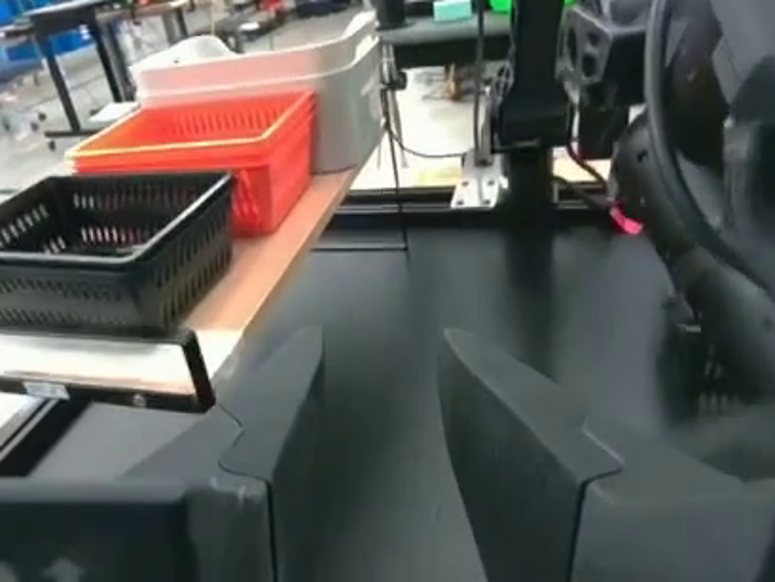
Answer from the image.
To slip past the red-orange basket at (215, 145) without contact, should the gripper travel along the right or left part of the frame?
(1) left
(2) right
(2) right
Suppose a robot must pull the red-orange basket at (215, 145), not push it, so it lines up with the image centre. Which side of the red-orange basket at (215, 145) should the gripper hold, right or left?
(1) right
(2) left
(1) right
